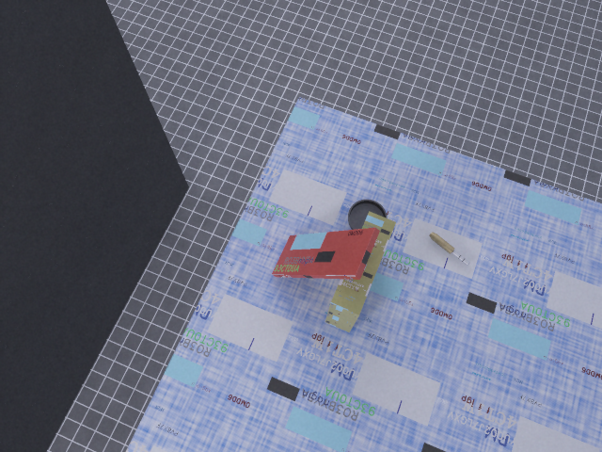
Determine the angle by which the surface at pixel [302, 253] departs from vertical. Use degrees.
36 degrees

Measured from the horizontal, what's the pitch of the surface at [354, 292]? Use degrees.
0 degrees

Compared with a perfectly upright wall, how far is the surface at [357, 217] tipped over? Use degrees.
90 degrees

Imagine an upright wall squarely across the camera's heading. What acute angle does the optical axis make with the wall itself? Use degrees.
21 degrees

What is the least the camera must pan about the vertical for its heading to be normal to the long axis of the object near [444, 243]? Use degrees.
42 degrees

